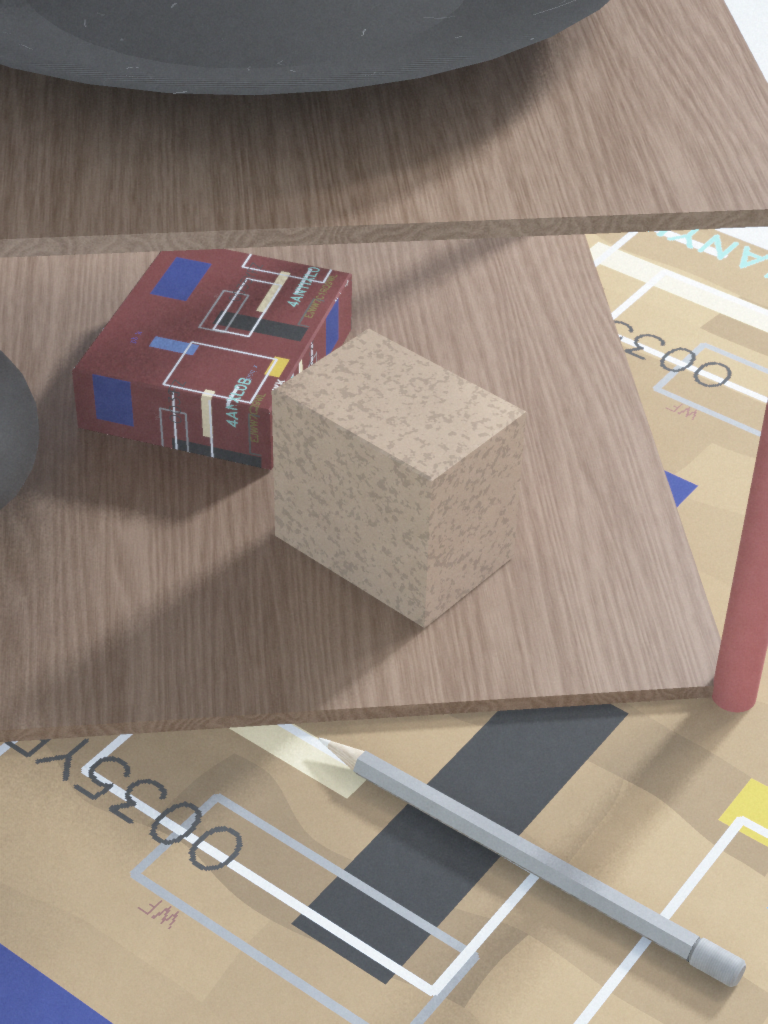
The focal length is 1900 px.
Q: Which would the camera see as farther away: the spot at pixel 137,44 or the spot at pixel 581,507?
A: The spot at pixel 581,507 is the farther one.
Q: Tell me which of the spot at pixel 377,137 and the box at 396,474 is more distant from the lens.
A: Farther: the box at 396,474
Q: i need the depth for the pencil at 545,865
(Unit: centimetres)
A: The pencil at 545,865 sits about 52.6 cm away.
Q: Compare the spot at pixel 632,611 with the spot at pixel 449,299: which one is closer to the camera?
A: The spot at pixel 632,611 is nearer.
